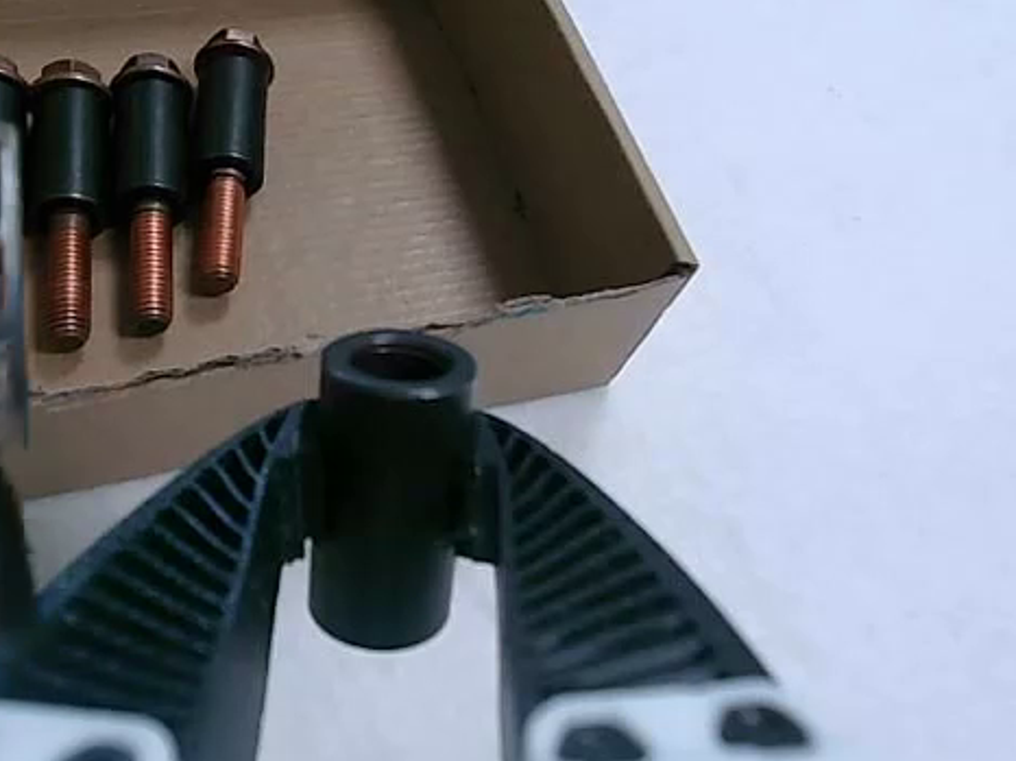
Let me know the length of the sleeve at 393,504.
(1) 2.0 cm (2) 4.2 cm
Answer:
2
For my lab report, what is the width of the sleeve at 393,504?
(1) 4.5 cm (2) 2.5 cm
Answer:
2
